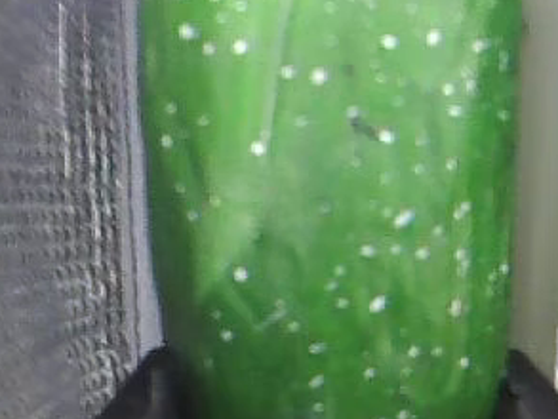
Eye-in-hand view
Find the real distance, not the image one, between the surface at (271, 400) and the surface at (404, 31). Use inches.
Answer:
1.6 in
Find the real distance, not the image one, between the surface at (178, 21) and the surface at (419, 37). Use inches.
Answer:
0.9 in
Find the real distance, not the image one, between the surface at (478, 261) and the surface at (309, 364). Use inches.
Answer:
0.8 in
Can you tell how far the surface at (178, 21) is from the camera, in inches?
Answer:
3.6 in
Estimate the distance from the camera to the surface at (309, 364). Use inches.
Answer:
3.7 in
